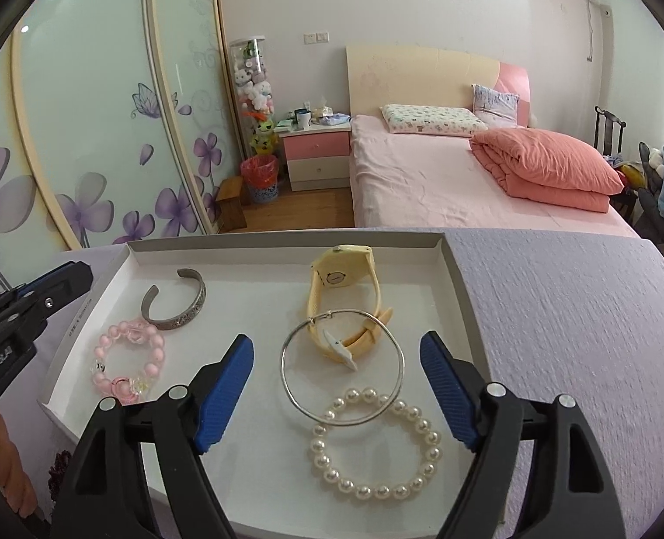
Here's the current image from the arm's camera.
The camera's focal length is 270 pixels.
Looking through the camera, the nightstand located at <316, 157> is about 170 cm away.
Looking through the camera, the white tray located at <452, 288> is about 18 cm away.
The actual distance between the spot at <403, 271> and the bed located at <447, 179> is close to 95 cm.
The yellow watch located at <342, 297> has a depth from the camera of 20 cm.
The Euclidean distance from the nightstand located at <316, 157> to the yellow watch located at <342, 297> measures 168 cm.
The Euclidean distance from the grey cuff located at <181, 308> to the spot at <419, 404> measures 20 cm.
